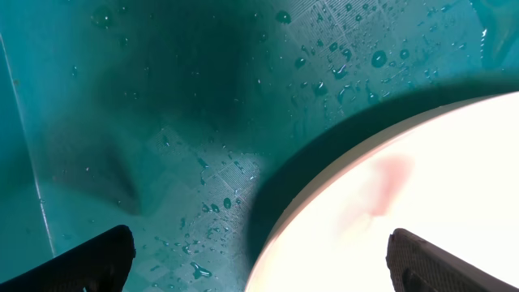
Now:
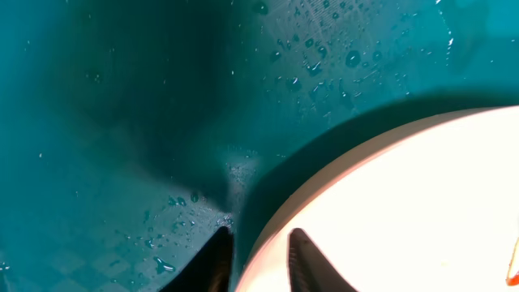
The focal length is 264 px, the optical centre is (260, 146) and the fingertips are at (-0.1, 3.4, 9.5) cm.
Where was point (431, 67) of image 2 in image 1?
[463, 61]
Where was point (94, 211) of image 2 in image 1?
[135, 219]
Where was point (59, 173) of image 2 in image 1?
[104, 183]
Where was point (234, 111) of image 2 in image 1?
[262, 119]
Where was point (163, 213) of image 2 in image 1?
[198, 220]
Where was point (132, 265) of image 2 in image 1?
[171, 270]
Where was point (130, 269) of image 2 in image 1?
[170, 274]
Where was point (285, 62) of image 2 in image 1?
[309, 68]
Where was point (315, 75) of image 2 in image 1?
[341, 78]
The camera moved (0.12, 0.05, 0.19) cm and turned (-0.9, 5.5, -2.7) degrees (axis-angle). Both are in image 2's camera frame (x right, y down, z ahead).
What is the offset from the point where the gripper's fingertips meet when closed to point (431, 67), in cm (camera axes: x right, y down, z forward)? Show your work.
In image 1: (463, 61)
Lens distortion: small
With the camera's turn undone = (463, 61) rotated by (0.9, -5.5, 2.7) degrees = (430, 71)
Parallax in y = 71 - 67 = 4 px, too small to triangulate
Estimated depth ≈ 8.9 cm
Right of the camera = (x - centre x) · depth / focal length = (431 - 260) · 8.9 / 264 = 5.8 cm
Down from the camera = (y - centre y) · depth / focal length = (67 - 146) · 8.9 / 264 = -2.7 cm
From the fingertips = (right, down, depth) - fingertips = (5.8, -2.7, 8.9) - (-0.1, 3.4, 9.5) = (5.9, -6.1, -0.6) cm
Between the fingers? no
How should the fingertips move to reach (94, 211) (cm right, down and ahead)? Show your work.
In image 1: (135, 219)
Lens distortion: small
With the camera's turn undone = (135, 219) rotated by (0.9, -5.5, 2.7) degrees = (100, 211)
Parallax in x = 100 - 94 = 6 px, too small to triangulate
Estimated depth ≈ 9.9 cm
Right of the camera = (x - centre x) · depth / focal length = (94 - 260) · 9.9 / 264 = -6.2 cm
Down from the camera = (y - centre y) · depth / focal length = (211 - 146) · 9.9 / 264 = 2.4 cm
From the fingertips = (right, down, depth) - fingertips = (-6.2, 2.4, 9.9) - (-0.1, 3.4, 9.5) = (-6.1, -1.0, 0.4) cm
Between the fingers? no
